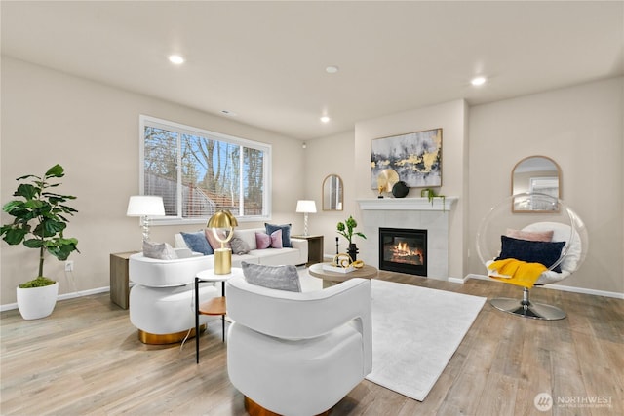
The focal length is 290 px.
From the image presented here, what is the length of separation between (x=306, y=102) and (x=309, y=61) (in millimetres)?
1275

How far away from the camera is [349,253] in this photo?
3482 millimetres

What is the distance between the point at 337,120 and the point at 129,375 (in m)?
4.86

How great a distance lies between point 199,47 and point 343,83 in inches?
71.8

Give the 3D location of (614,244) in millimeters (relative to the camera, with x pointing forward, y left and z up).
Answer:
(3686, -3888, -463)

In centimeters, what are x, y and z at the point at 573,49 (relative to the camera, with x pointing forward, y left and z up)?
(302, -275, 167)

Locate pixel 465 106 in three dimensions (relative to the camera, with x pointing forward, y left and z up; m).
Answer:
(4.48, -2.40, 1.58)

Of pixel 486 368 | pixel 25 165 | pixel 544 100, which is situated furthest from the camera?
pixel 544 100

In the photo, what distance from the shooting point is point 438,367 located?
2.02 metres

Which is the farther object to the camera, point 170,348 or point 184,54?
point 184,54

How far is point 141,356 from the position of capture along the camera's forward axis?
2.20m

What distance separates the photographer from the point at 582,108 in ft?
12.7

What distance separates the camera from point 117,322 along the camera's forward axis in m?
2.84

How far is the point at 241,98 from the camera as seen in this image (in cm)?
435

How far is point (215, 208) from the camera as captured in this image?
5230mm

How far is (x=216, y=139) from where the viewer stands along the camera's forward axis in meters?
5.21

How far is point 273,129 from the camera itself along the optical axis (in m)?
6.02

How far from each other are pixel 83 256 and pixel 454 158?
5381mm

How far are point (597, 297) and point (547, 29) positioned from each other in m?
3.32

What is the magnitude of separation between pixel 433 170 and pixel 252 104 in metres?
3.12

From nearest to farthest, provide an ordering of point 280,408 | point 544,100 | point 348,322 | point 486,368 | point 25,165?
point 280,408, point 348,322, point 486,368, point 25,165, point 544,100

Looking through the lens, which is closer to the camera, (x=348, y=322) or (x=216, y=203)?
(x=348, y=322)

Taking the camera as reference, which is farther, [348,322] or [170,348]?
[170,348]
